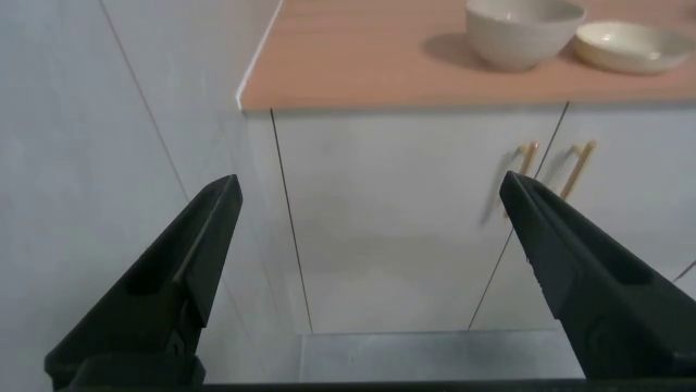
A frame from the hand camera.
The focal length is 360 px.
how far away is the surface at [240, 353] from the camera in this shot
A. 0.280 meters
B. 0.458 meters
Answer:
B
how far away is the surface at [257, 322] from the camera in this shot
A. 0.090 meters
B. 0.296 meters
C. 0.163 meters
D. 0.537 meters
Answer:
D
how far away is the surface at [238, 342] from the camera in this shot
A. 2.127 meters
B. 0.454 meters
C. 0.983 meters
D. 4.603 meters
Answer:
B
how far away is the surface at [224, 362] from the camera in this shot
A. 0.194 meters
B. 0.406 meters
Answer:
B
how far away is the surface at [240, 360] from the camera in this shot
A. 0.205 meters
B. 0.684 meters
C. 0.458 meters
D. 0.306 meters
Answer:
C
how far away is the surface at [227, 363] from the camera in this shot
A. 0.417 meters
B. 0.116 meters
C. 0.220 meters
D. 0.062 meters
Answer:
A
